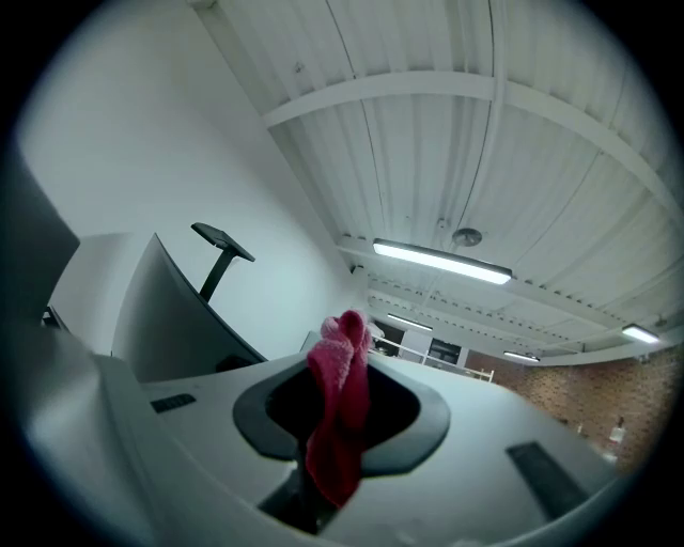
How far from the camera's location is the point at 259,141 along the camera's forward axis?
0.900 meters

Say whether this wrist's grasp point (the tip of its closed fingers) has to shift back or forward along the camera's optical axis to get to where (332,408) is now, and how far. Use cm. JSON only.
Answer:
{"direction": "back", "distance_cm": 3.6}

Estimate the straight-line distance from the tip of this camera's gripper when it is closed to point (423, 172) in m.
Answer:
1.306

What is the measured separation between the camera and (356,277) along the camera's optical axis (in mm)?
2924

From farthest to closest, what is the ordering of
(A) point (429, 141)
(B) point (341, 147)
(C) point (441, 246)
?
1. (C) point (441, 246)
2. (B) point (341, 147)
3. (A) point (429, 141)

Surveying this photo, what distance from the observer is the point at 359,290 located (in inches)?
114.60

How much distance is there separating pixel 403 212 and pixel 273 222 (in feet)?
3.864

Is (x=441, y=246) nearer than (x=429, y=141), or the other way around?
(x=429, y=141)

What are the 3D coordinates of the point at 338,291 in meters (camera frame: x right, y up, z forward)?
(-0.090, -0.293, 2.596)

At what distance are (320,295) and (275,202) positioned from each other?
4.403ft

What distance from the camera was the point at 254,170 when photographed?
97.0cm

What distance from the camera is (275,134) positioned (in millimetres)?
1003

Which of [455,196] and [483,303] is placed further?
[483,303]

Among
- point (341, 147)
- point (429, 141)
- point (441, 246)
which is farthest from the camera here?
point (441, 246)

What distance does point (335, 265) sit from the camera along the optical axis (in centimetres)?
230.6

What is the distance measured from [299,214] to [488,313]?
3486 mm

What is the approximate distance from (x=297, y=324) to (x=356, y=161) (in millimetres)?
1845

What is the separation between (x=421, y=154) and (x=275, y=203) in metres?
1.157

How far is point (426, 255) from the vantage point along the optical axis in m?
1.214

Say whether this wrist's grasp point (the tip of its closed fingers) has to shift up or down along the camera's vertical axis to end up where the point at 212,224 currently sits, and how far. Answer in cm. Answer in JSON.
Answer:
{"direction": "up", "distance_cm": 36.5}

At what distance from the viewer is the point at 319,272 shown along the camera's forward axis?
2.020 m

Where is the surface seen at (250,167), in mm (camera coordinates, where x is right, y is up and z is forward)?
(-663, 755, 934)

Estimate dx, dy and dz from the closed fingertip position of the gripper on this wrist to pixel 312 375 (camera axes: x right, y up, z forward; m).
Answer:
(-0.010, -0.004, -0.026)

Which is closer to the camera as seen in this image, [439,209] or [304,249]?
[439,209]

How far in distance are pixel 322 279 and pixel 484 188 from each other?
6.327ft

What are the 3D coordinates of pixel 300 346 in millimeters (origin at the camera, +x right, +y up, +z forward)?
(-599, -1029, 2100)

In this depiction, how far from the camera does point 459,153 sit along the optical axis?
2.411 ft
